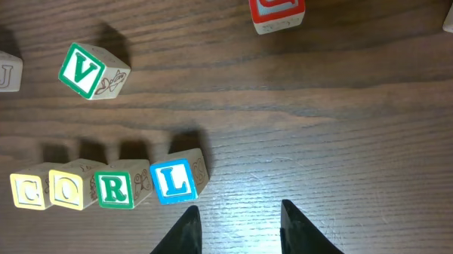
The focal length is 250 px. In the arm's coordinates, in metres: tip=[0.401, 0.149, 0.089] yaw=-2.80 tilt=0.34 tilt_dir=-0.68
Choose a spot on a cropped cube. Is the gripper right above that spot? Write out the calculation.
Cropped cube: at (72, 182)
Where the gripper would land: (257, 162)
Offset right in the picture ≈ -0.139 m
Offset up in the picture ≈ -0.014 m
Picture right, in the arm's axes = (cos(yaw), sin(yaw)) = (cos(-2.80), sin(-2.80)) = (-0.942, -0.335)
Picture up, in the arm's axes = (-sin(yaw), cos(yaw)) = (0.335, -0.942)
Move = offset right × picture right + offset up × picture up = -0.139 × (-0.942, -0.335) + (-0.014) × (0.335, -0.942) = (0.126, 0.060) m
New position = tip + move = (0.401, 0.149) + (0.126, 0.060) = (0.527, 0.209) m
Distance to move = √(0.126² + 0.060²) = 0.140 m
Lined up (within 0.02 m)? 0.140 ≥ 0.02, so no
